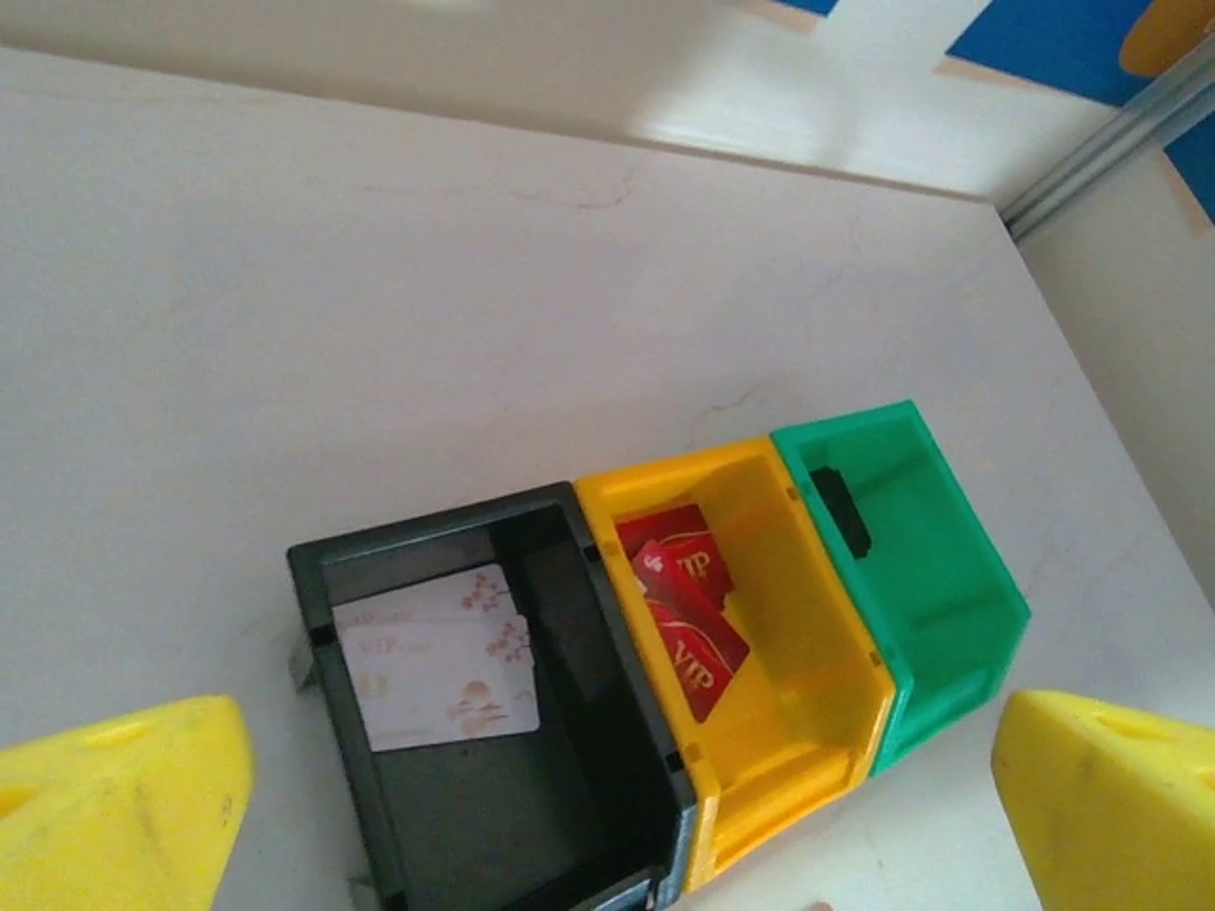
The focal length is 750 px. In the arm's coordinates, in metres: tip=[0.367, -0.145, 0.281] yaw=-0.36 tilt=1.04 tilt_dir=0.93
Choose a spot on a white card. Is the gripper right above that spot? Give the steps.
White card: at (445, 682)
Spot straight below the gripper: (375, 826)
Error right in the picture ~ 0.032 m
Error up in the picture ~ 0.063 m
Picture right, in the arm's axes = (cos(yaw), sin(yaw)) = (cos(-0.36), sin(-0.36)) = (0.936, -0.352)
Picture up, in the arm's axes = (-sin(yaw), cos(yaw)) = (0.352, 0.936)
Move = error right * picture right + error up * picture up = 0.032 * (0.936, -0.352) + 0.063 * (0.352, 0.936) = (0.052, 0.048) m
New position = tip + move = (0.367, -0.145) + (0.052, 0.048) = (0.419, -0.097) m
Length of the move = sqrt(0.052**2 + 0.048**2) = 0.071 m
Lined up (within 0.02 m)? 0.071 >= 0.02, so no
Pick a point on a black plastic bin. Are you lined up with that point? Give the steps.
Black plastic bin: at (572, 815)
Spot straight below the gripper: (375, 826)
Error right in the picture ~ 0.098 m
Error up in the picture ~ 0.012 m
Picture right, in the arm's axes = (cos(yaw), sin(yaw)) = (cos(-0.36), sin(-0.36)) = (0.936, -0.352)
Picture up, in the arm's axes = (-sin(yaw), cos(yaw)) = (0.352, 0.936)
Move = error right * picture right + error up * picture up = 0.098 * (0.936, -0.352) + 0.012 * (0.352, 0.936) = (0.096, -0.023) m
New position = tip + move = (0.367, -0.145) + (0.096, -0.023) = (0.463, -0.168) m
Length of the move = sqrt(0.096**2 + (-0.023)**2) = 0.099 m
Lined up (within 0.02 m)? 0.099 >= 0.02, so no
